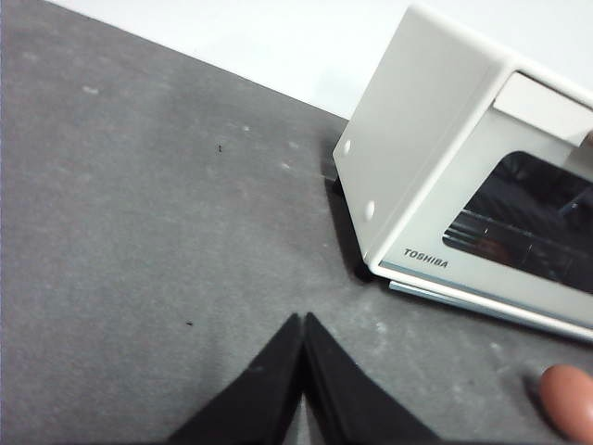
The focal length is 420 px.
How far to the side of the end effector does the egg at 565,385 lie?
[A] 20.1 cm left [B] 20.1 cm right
B
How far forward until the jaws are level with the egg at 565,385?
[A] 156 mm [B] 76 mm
A
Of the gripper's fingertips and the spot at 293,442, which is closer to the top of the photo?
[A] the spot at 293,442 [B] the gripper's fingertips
B
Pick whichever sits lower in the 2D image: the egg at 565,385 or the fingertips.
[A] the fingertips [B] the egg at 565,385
B
